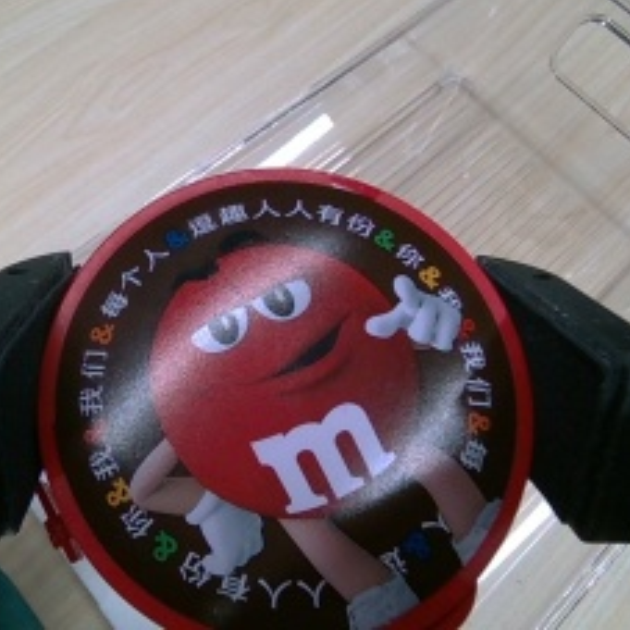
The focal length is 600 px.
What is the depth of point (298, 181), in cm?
8.7
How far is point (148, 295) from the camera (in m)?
0.084
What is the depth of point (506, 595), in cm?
22.2
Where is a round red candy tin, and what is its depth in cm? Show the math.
Location: (284, 412)
Edge pixels: (43, 398), (528, 398)
Size in pixels = 528 - 43 = 485 px
Physical size ≈ 6.6 cm
Distance from the camera = focal length * physical size / size in pixels = 600 * 6.6 / 485 = 8.2 cm
